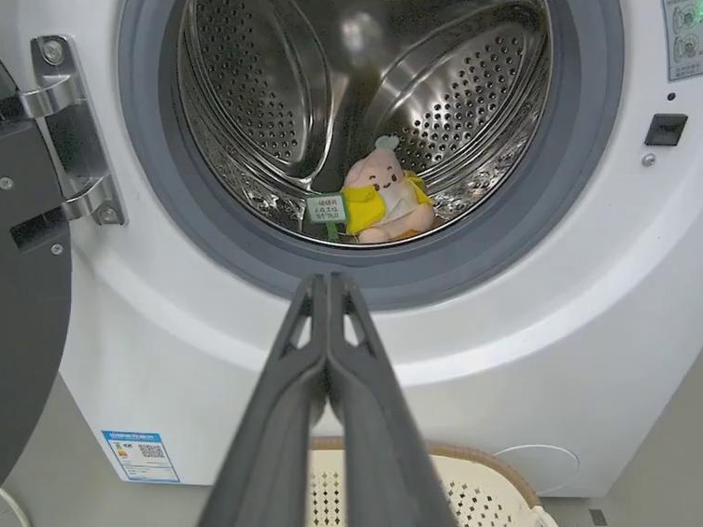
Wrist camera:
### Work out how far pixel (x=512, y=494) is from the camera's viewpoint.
45.8 centimetres

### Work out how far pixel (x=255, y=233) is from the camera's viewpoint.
43.8 centimetres

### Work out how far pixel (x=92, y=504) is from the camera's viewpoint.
58.5 centimetres

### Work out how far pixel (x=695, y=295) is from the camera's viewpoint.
36.9 centimetres

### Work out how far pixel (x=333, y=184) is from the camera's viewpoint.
54.3 centimetres

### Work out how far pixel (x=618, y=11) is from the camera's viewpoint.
27.4 centimetres

